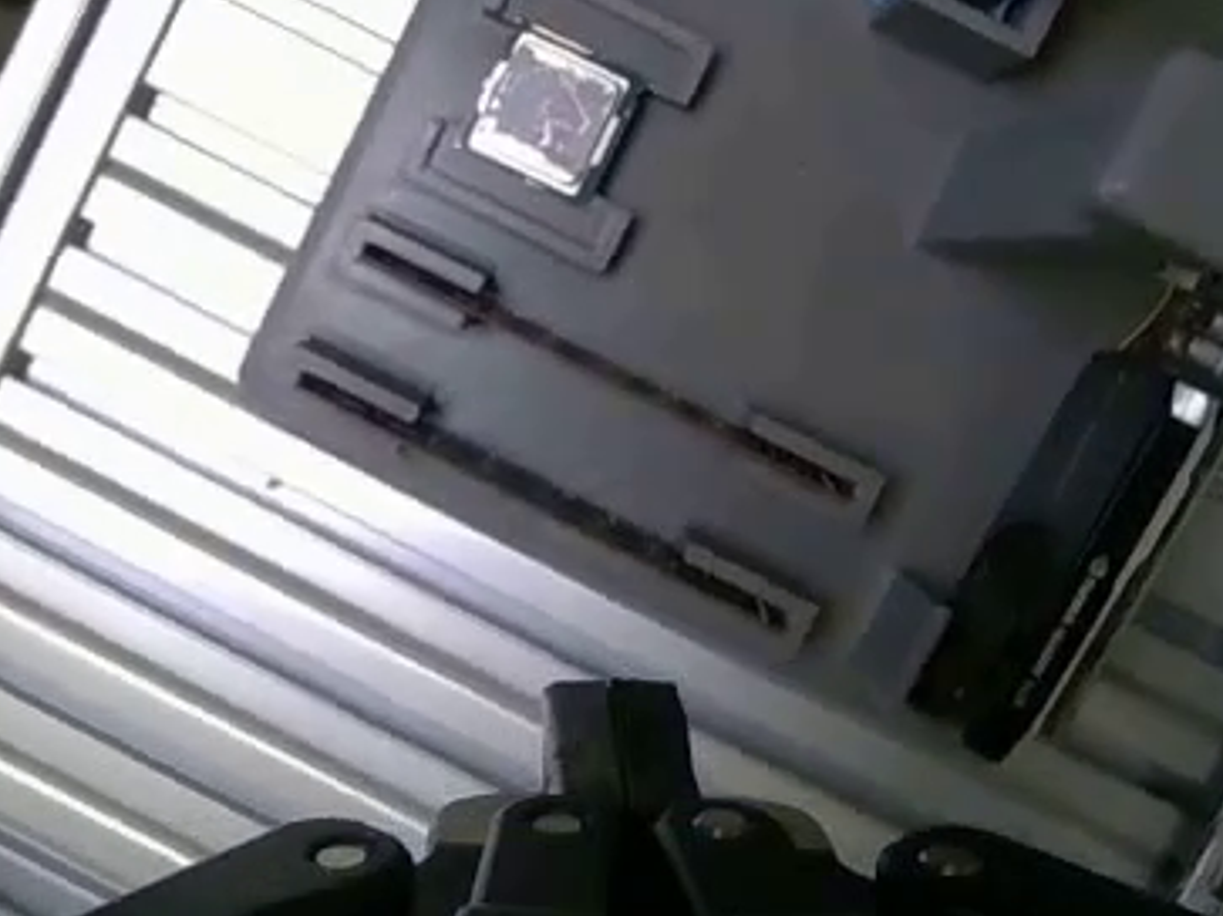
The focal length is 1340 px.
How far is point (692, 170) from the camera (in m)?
0.345
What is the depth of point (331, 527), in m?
0.363
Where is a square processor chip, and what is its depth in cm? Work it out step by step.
Position in the image: (554, 109)
Edge pixels: (487, 81), (615, 141)
Apparent size = sqrt((615 - 487)**2 + (141 - 81)**2) = 141 px
Actual size ~ 3.6 cm
Depth = focal length * actual size / apparent size = 1340 * 3.6 / 141 = 34.2 cm
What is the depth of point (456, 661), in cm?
36.1
